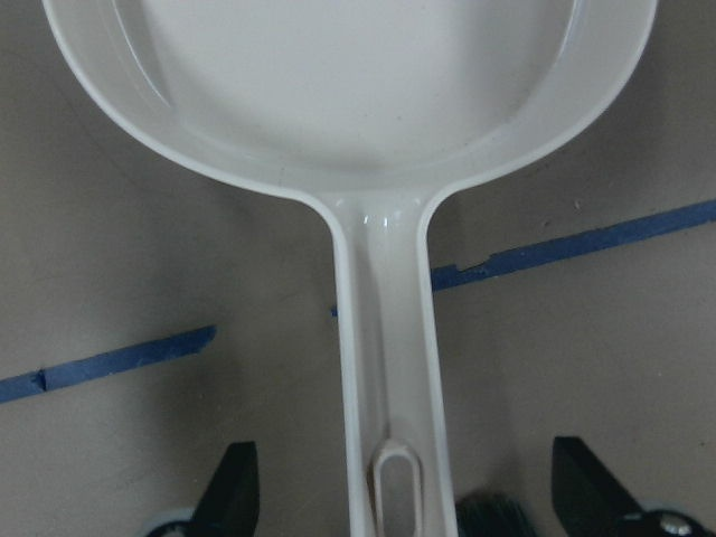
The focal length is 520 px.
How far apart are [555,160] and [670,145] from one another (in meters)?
0.05

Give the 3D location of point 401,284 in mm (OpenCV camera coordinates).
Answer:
(11, 5, 171)

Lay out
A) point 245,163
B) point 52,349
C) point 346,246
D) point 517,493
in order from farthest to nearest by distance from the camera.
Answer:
point 517,493
point 52,349
point 245,163
point 346,246

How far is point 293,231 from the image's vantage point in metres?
0.23

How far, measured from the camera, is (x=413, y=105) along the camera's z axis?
221mm

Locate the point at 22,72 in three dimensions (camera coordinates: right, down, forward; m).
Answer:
(-0.140, -0.080, 0.211)

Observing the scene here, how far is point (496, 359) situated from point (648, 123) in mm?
125

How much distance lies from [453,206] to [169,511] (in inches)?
7.42

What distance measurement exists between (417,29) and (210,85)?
0.291ft

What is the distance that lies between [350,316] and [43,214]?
14.8 centimetres

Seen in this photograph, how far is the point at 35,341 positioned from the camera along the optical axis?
22.8cm

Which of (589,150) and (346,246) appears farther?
(589,150)

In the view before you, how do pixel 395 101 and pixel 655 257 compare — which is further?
pixel 655 257

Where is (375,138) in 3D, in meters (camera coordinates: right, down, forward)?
(0.003, -0.055, 0.222)

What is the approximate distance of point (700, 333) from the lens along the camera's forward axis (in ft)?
0.82

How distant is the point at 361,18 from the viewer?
0.22m

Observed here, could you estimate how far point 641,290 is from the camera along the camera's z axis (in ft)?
0.80

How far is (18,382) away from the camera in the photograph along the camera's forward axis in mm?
229

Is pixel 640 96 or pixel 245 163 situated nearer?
pixel 245 163

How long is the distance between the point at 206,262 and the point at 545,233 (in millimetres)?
151

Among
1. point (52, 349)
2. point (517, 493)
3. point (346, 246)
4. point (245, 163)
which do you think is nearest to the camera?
point (346, 246)

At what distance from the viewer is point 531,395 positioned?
0.25 metres

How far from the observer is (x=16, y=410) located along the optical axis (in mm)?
232
